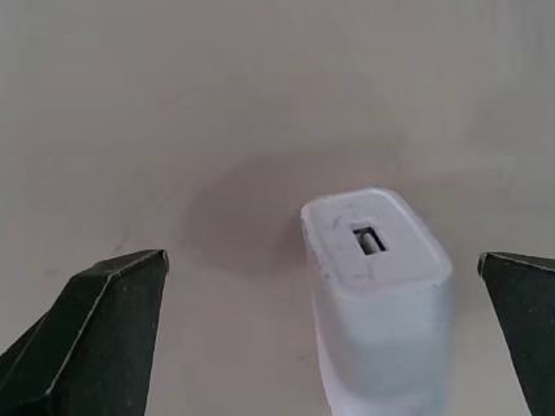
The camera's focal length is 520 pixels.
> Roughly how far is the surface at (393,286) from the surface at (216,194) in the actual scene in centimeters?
5.1 centimeters
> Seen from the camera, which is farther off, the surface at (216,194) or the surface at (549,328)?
the surface at (216,194)
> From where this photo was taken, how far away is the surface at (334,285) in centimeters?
8.6 centimeters
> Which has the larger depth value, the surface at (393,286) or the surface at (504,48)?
the surface at (504,48)
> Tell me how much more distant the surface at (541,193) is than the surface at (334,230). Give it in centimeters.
3.3 centimeters
